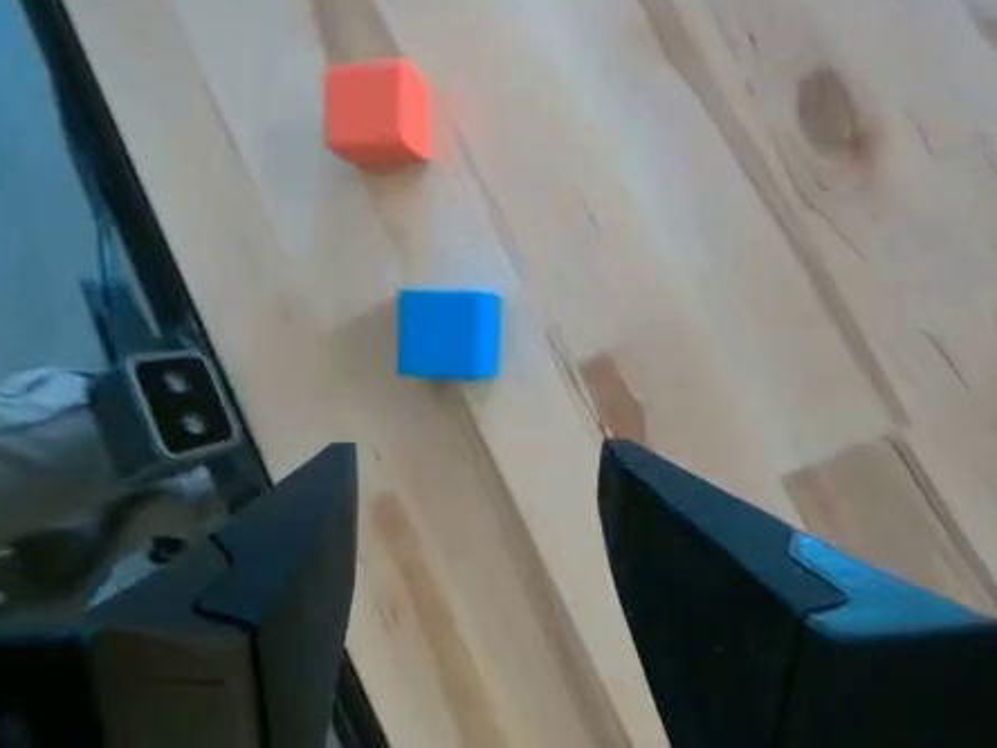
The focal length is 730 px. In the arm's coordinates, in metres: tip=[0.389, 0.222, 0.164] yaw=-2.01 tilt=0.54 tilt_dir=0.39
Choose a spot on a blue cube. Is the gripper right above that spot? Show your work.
Blue cube: pixel (452, 320)
Where the gripper would land: (631, 396)
Offset right in the picture: about -0.057 m
Offset up in the picture: about 0.026 m
Picture right, in the arm's axes = (cos(yaw), sin(yaw)) = (cos(-2.01), sin(-2.01)) = (-0.425, -0.905)
Picture up, in the arm's axes = (-sin(yaw), cos(yaw)) = (0.905, -0.425)
Move = offset right * picture right + offset up * picture up = -0.057 * (-0.425, -0.905) + 0.026 * (0.905, -0.425) = (0.048, 0.041) m
Goal = tip + move = (0.389, 0.222) + (0.048, 0.041) = (0.437, 0.263) m
Length of the move = sqrt(0.048^2 + 0.041^2) = 0.063 m
Lined up (within 0.02 m)? 0.063 >= 0.02, so no
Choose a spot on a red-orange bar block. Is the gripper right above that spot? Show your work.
Red-orange bar block: pixel (376, 88)
Where the gripper would land: (631, 396)
Offset right in the picture: about -0.084 m
Offset up in the picture: about 0.110 m
Picture right, in the arm's axes = (cos(yaw), sin(yaw)) = (cos(-2.01), sin(-2.01)) = (-0.425, -0.905)
Picture up, in the arm's axes = (-sin(yaw), cos(yaw)) = (0.905, -0.425)
Move = offset right * picture right + offset up * picture up = -0.084 * (-0.425, -0.905) + 0.110 * (0.905, -0.425) = (0.135, 0.029) m
Goal = tip + move = (0.389, 0.222) + (0.135, 0.029) = (0.524, 0.251) m
Length of the move = sqrt(0.135^2 + 0.029^2) = 0.138 m
Lined up (within 0.02 m)? 0.138 >= 0.02, so no
